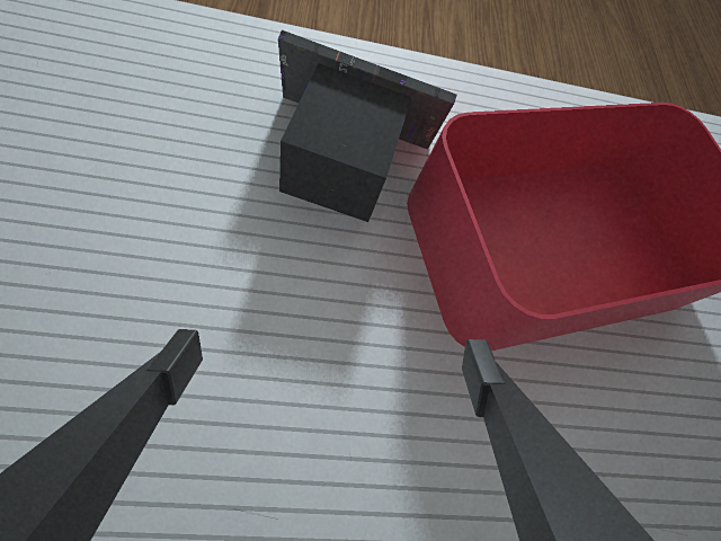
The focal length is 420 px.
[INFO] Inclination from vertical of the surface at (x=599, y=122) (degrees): 0
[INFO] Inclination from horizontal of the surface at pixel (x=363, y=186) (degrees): 90
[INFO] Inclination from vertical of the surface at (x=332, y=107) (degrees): 90
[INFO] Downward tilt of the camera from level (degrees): 64
